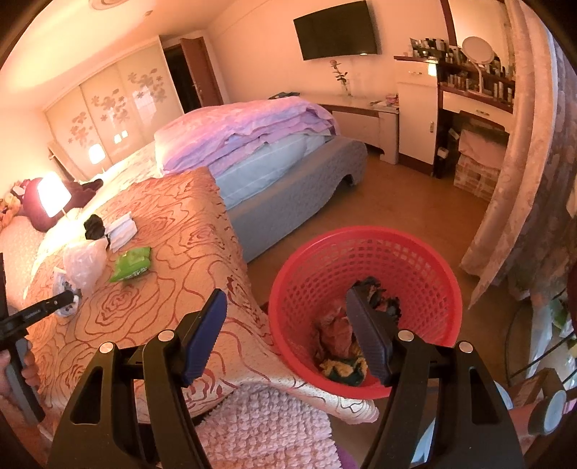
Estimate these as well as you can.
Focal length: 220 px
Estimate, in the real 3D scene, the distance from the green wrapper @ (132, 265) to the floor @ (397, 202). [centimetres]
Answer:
122.7
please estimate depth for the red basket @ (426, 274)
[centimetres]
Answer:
23.0
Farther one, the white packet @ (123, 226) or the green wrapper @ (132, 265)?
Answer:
white packet
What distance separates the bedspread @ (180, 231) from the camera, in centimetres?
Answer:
27.3
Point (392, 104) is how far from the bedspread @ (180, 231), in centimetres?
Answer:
154.1
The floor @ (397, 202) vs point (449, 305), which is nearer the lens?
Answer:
point (449, 305)
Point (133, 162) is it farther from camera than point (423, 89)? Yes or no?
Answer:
yes
